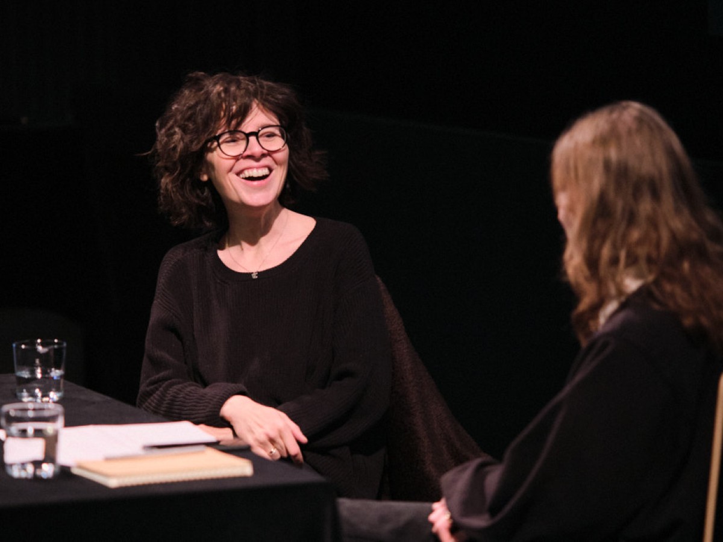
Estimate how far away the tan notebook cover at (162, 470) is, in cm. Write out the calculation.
Endpoints: (76, 475), (248, 460)
Real span ≈ 25.6 cm
Span in pixels = √((248 − 76)² + (475 − 460)²) = 173 px
Focal length ≈ 4380 px
Distance = focal length × real span / span in pixels = 4380 × 25.6 / 173 = 648.1 cm
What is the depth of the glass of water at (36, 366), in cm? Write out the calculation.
Endpoints: (38, 338), (38, 402)
Real span ≈ 10.1 cm
Span in pixels = 402 − 338 = 64 px
Distance = focal length × real span / span in pixels = 4380 × 10.1 / 64 = 691.2 cm
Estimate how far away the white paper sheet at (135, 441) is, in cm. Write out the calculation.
Endpoints: (57, 461), (212, 435)
Real span ≈ 23.8 cm
Span in pixels = √((212 − 57)² + (461 − 435)²) = 157 px
Distance = focal length × real span / span in pixels = 4380 × 23.8 / 157 = 664.0 cm
